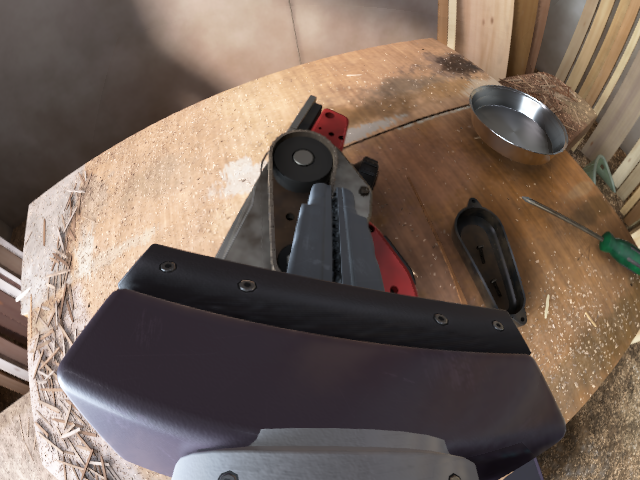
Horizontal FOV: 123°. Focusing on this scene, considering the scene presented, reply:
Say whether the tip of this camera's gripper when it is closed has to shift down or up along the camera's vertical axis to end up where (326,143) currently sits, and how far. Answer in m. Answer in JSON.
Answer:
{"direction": "up", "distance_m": 0.046}

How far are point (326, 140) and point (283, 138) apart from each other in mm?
30

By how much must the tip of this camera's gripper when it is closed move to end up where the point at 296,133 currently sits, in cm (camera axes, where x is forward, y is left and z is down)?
(1.9, 2.3, -5.3)

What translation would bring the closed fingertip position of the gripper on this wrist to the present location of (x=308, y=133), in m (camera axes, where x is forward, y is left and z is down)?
(0.020, 0.014, -0.053)

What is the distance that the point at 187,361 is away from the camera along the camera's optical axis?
0.05 m

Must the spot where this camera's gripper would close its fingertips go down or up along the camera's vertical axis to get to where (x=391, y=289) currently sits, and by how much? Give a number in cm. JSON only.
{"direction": "down", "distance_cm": 6.1}

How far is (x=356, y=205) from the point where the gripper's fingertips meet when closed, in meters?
0.03

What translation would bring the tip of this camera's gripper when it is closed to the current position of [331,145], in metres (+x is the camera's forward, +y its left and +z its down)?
(0.017, -0.002, -0.043)

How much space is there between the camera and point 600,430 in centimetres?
63.7

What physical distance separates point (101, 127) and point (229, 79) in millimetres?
865

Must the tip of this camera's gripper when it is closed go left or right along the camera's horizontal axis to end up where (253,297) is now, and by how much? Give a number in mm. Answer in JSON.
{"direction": "left", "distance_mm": 21}

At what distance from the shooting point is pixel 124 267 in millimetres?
313

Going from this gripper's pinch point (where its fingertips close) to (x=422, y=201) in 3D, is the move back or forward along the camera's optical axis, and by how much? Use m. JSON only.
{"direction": "forward", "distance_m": 0.127}

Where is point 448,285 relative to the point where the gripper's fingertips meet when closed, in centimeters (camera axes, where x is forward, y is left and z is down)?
(7.9, -11.6, 6.6)

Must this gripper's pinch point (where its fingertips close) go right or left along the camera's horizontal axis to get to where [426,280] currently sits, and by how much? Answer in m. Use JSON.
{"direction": "right", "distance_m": 0.095}

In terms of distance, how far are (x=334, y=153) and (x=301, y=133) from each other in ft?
0.10

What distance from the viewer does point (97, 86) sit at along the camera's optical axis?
3.945 feet

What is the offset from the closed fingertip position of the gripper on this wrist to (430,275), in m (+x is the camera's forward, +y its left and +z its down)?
(0.086, -0.099, 0.056)

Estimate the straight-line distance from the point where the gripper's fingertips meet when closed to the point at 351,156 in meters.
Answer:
0.19

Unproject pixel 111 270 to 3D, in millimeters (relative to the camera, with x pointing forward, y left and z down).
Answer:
(313, 263, 38)
